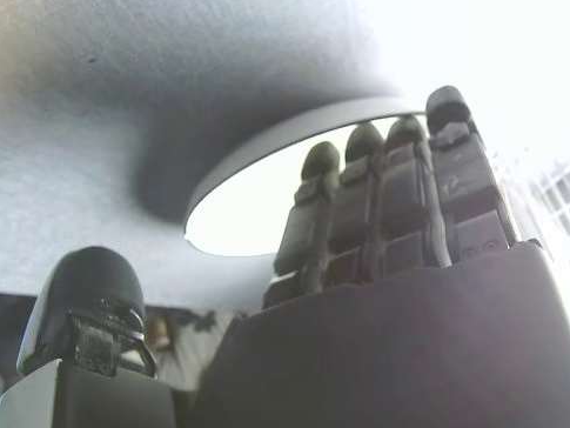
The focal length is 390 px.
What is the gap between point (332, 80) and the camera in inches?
7.61

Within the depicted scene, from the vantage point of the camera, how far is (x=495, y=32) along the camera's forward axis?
197 millimetres

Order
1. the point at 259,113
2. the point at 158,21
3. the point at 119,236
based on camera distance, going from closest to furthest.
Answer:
the point at 158,21 < the point at 259,113 < the point at 119,236

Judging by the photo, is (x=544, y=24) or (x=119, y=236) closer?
(x=544, y=24)

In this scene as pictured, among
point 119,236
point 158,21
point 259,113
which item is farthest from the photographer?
point 119,236

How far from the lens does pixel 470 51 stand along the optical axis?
0.20m

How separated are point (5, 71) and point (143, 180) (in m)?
0.09

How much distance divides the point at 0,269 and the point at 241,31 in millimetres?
237

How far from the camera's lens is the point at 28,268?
28.8cm

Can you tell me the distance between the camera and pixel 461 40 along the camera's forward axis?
19.5cm

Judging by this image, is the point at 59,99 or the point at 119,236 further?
the point at 119,236

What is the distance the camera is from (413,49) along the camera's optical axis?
0.624 ft

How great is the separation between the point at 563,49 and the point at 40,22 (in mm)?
282

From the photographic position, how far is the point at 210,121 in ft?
0.64

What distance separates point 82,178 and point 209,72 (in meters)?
0.09

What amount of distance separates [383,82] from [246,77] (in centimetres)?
7.9

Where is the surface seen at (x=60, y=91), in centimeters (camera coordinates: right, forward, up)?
(-8.3, 15.4, 4.6)

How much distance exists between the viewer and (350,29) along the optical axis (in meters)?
0.17

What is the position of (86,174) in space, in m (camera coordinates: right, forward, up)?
(-0.099, 0.206, 0.020)

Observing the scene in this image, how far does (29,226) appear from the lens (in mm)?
236

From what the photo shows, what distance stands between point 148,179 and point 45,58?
0.09 meters

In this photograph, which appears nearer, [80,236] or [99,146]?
[99,146]

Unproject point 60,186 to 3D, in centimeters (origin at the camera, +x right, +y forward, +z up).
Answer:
(-11.3, 20.9, 1.4)
